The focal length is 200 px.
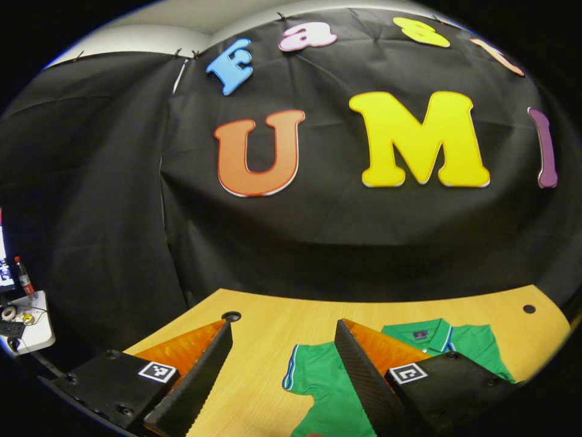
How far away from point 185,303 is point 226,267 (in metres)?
0.29

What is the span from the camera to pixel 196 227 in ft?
2.17

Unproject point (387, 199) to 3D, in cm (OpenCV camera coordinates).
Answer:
(24.6, -5.4, 45.3)

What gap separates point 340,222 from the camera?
505 mm

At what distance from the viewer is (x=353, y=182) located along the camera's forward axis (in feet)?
1.59

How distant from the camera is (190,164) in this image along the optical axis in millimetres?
606

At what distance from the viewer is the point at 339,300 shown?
0.54 meters

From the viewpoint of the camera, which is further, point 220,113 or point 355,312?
point 220,113

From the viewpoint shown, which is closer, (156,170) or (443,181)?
(443,181)

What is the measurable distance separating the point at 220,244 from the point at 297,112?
562 mm

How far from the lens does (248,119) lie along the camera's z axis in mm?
557

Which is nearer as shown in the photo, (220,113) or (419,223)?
(419,223)

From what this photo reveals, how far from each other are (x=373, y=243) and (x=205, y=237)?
0.56 metres

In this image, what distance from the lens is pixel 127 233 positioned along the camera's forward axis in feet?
1.67

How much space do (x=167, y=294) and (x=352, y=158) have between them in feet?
2.81

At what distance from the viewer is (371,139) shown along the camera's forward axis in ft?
1.43

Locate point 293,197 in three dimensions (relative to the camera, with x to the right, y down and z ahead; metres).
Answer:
(0.008, -0.066, 0.536)

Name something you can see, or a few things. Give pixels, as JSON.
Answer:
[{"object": "small white side table", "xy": [43, 334]}, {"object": "bottle", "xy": [22, 276]}]
